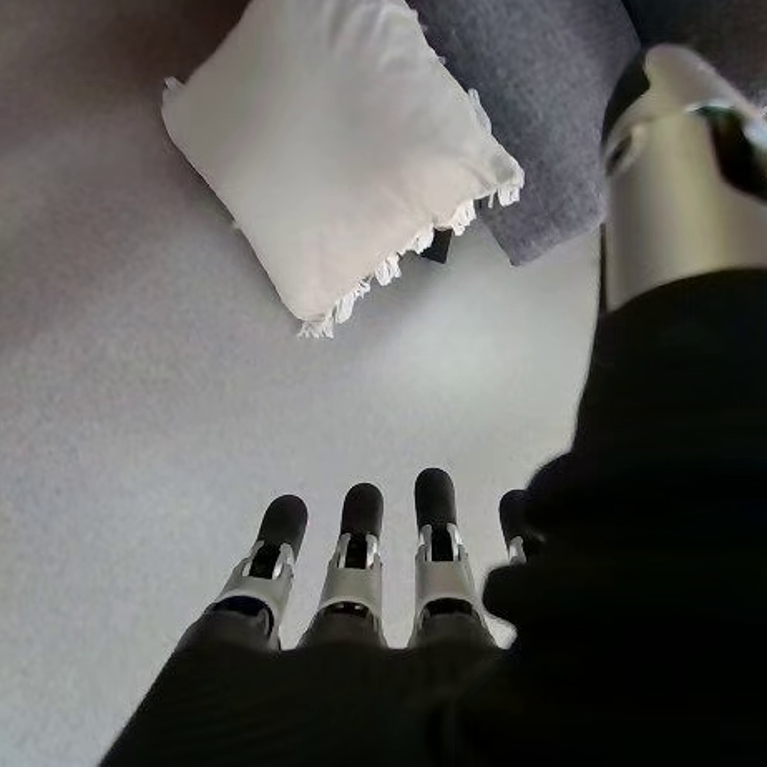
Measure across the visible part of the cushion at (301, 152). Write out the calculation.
True size ≈ 32.6 cm
Opposite edges: (227, 206), (435, 55)
Size in the image = √((435 - 227)² + (206 - 55)²) = 257 px
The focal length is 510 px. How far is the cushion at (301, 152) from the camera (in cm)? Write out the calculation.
Depth = focal length · true size / size in the image = 510 · 32.6 / 257 = 64.7 cm
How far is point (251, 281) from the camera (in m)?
0.76
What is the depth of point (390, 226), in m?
0.66
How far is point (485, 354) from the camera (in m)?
1.03
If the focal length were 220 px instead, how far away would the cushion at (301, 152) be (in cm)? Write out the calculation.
Depth = focal length · true size / size in the image = 220 · 32.6 / 257 = 27.9 cm
